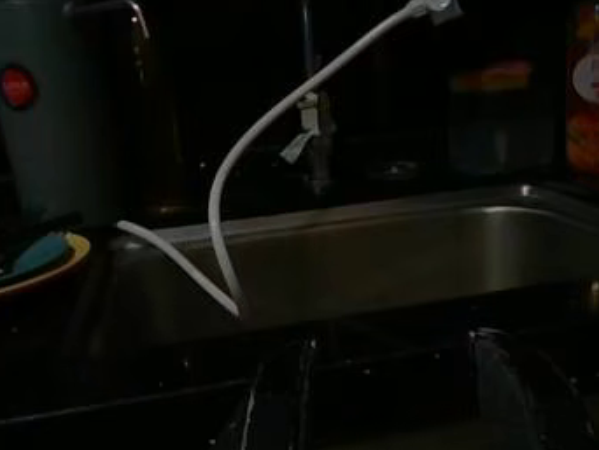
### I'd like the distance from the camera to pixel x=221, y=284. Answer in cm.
80.7 cm

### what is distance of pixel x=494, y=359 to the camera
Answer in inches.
3.8 in

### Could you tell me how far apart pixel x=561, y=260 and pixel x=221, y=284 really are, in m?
0.385 m

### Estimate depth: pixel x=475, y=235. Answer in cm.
86.3 cm

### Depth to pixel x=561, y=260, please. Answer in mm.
782 mm

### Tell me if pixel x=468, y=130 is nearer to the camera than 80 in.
Yes

